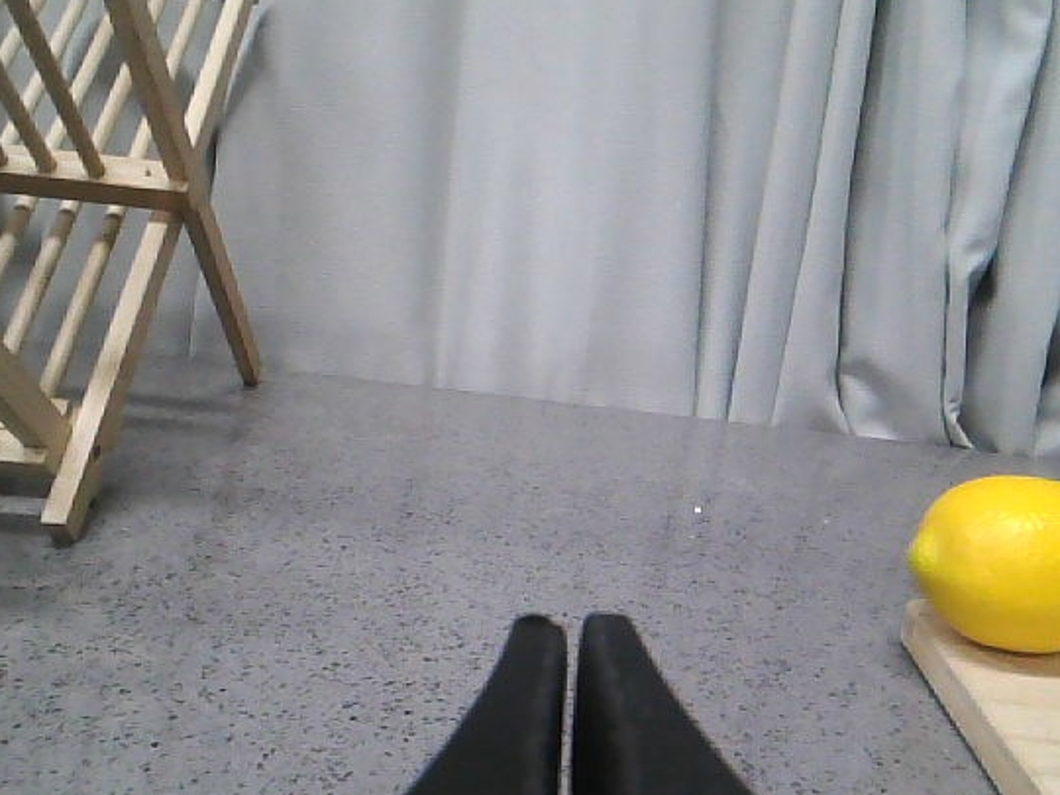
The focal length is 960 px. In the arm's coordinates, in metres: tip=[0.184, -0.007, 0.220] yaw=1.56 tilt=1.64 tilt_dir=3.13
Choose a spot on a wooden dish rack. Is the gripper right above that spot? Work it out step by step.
Wooden dish rack: at (12, 419)
Going straight down, the gripper lands: below the image
Gap right in the image: about -0.203 m
Gap up in the image: about 0.260 m
Image right, in the arm's axes = (cos(yaw), sin(yaw)) = (cos(1.56), sin(1.56)) = (0.011, 1.000)
Image up, in the arm's axes = (-sin(yaw), cos(yaw)) = (-1.000, 0.011)
Move = gap right * image right + gap up * image up = -0.203 * (0.011, 1.000) + 0.260 * (-1.000, 0.011) = (-0.262, -0.200) m
New position = tip + move = (0.184, -0.007) + (-0.262, -0.200) = (-0.078, -0.207) m
Distance to move = sqrt((-0.262)^2 + (-0.200)^2) = 0.330 m
Lined up (within 0.02 m)? 0.330 >= 0.02, so no
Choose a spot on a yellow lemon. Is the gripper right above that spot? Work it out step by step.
Yellow lemon: at (1033, 564)
Going straight down, the gripper lands: below the image
Gap right in the image: about 0.169 m
Gap up in the image: about 0.197 m
Image right, in the arm's axes = (cos(yaw), sin(yaw)) = (cos(1.56), sin(1.56)) = (0.011, 1.000)
Image up, in the arm's axes = (-sin(yaw), cos(yaw)) = (-1.000, 0.011)
Move = gap right * image right + gap up * image up = 0.169 * (0.011, 1.000) + 0.197 * (-1.000, 0.011) = (-0.195, 0.171) m
New position = tip + move = (0.184, -0.007) + (-0.195, 0.171) = (-0.011, 0.164) m
Distance to move = sqrt((-0.195)^2 + 0.171^2) = 0.259 m
Lined up (within 0.02 m)? 0.259 >= 0.02, so no
